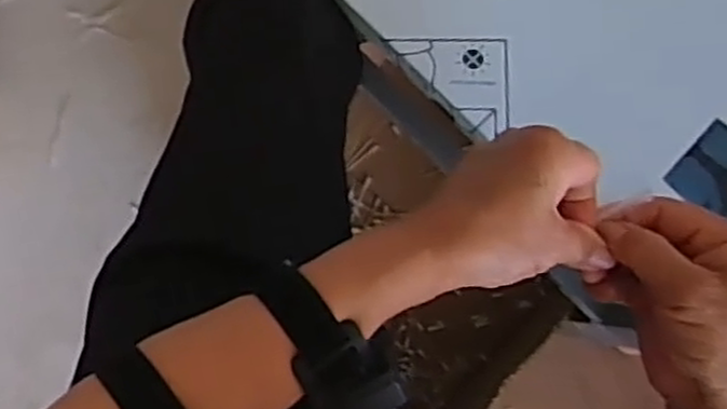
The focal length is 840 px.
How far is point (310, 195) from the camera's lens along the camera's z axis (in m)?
0.553

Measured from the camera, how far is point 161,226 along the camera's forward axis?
0.520 meters

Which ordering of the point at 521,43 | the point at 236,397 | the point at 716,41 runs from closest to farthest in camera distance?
the point at 236,397
the point at 716,41
the point at 521,43

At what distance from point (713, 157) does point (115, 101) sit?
67.5 cm

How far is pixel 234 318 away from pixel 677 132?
53.9 cm

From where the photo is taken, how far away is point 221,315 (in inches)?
14.39

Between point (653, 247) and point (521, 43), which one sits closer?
point (653, 247)

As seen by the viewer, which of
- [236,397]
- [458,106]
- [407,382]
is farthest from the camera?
[407,382]

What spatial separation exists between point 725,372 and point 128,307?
329 millimetres

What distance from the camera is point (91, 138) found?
3.223ft

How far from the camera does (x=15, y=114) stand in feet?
3.246

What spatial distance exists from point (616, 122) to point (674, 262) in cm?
44.9

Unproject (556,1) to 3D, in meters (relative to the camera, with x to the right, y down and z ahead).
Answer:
(0.176, -0.187, 0.780)

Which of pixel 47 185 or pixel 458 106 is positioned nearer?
pixel 458 106

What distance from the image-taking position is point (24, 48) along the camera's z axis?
39.91 inches

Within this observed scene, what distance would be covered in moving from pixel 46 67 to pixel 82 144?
114 mm

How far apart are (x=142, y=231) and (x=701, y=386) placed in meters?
0.324

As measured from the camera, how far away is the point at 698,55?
0.707m

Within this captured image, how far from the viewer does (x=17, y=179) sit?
0.978 m

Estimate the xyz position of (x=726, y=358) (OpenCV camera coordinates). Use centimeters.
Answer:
(16.3, 7.0, 39.5)

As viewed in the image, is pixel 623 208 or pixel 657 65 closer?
pixel 623 208

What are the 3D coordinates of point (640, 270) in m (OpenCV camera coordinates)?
(0.134, 0.032, 0.421)

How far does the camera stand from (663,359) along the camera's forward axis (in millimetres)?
419
